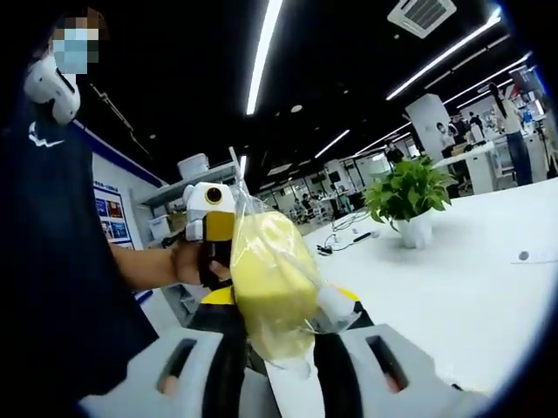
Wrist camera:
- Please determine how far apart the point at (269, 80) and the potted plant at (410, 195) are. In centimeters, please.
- 264.8 cm
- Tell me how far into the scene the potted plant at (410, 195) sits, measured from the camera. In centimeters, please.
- 45.2 cm
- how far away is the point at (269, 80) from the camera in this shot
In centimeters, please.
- 227.7 cm
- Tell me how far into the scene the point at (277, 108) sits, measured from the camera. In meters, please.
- 3.071 m
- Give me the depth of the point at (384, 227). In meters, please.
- 0.934 m
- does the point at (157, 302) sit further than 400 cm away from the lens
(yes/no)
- no
